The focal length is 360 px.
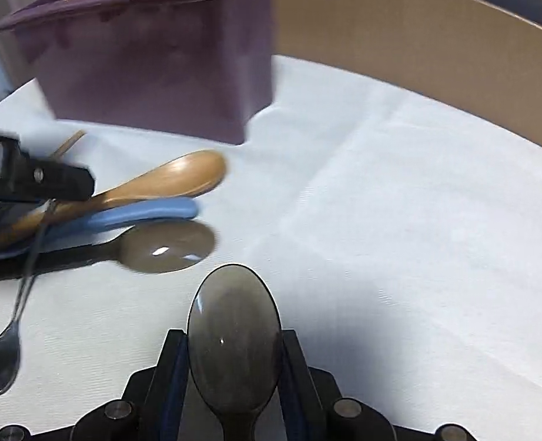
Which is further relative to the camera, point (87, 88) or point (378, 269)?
point (87, 88)

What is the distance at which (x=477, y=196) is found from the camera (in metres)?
0.19

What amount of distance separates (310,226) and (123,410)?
128 millimetres

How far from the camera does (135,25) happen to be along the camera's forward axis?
16.7cm

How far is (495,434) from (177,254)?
16.7 centimetres

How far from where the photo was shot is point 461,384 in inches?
4.92

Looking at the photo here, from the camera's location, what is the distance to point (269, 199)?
0.629ft

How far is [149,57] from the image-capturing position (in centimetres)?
18.5

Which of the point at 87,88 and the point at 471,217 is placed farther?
the point at 87,88

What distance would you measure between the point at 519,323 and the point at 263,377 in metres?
0.13

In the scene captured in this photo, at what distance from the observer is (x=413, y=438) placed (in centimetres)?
6.6

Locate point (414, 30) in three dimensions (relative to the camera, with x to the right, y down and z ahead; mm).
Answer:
(114, -148, 240)

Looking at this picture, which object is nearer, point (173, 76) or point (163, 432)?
point (163, 432)

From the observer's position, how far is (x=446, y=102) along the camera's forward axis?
0.863ft

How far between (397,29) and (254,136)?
0.15 m

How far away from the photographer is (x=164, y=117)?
0.22 meters

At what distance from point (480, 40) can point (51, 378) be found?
1.107 ft

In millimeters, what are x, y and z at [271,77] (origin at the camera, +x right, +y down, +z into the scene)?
(2, -93, 223)

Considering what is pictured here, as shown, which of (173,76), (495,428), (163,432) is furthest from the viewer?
(173,76)

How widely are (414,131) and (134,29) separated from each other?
0.616 ft

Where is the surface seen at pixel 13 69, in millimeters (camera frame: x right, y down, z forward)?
(-357, -226, 387)

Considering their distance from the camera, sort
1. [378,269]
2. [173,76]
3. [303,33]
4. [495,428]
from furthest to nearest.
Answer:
[303,33]
[173,76]
[378,269]
[495,428]

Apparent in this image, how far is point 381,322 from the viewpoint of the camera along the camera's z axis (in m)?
0.15
